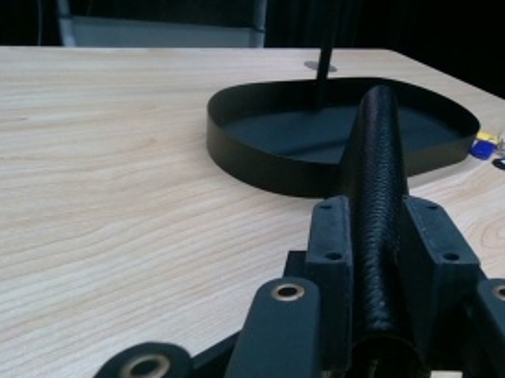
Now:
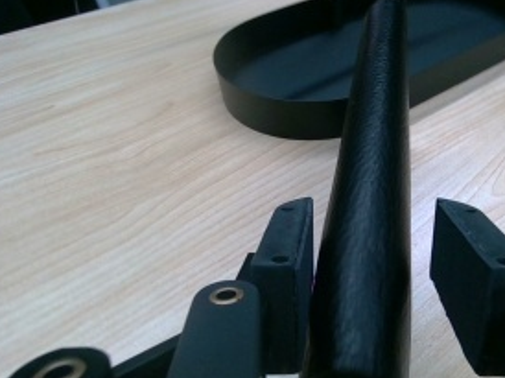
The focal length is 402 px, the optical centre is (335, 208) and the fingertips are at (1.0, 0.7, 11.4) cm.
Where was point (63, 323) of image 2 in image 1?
[4, 329]
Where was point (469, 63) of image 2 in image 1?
[429, 158]
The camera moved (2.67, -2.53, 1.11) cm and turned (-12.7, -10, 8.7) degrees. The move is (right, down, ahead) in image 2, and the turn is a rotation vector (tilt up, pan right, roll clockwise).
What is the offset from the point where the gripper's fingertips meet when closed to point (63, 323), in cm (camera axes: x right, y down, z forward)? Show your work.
In image 1: (4, 329)
Lens distortion: small
Without the rotation = (4, 329) rotated by (12.7, 10, -8.7) degrees = (131, 265)
Disparity in x = 131 − 63 = 68 px
Pixels from centre = 131 − 335 = -204 px
Depth = (focal length × move right − pixels from centre × move ahead) ÷ disparity = (402 × 2.67 − (-204) × 1.11) ÷ 68 = (1073.34 − (-226.44)) ÷ 68 = 1299.78 ÷ 68 = 19.1 cm
Right of the camera ≈ -13.1 cm
Down from the camera ≈ 5.5 cm
Offset = (right, down, depth) − fingertips = (-13.1, 5.5, 19.1) − (1.0, 0.7, 11.4) = (-14.1, 4.8, 7.7) cm
Between the fingers? no
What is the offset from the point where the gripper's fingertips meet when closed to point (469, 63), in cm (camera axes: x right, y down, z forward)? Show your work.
In image 1: (429, 158)
Lens distortion: small
Without the rotation = (429, 158) rotated by (12.7, 10, -8.7) degrees = (498, 36)
Disparity in x = 498 − 469 = 29 px
Pixels from centre = 498 − 335 = 163 px
Depth = (focal length × move right − pixels from centre × move ahead) ÷ disparity = (402 × 2.67 − 163 × 1.11) ÷ 29 = (1073.34 − 180.93) ÷ 29 = 892.41 ÷ 29 = 30.8 cm
Right of the camera = (x − centre x) × depth ÷ focal length = (469 − 335) × 30.8 ÷ 402 = 10.3 cm
Down from the camera = (y − centre y) × depth ÷ focal length = (63 − 208) × 30.8 ÷ 402 = -11.1 cm
Offset = (right, down, depth) − fingertips = (10.3, -11.1, 30.8) − (1.0, 0.7, 11.4) = (9.3, -11.8, 19.4) cm
Between the fingers? no
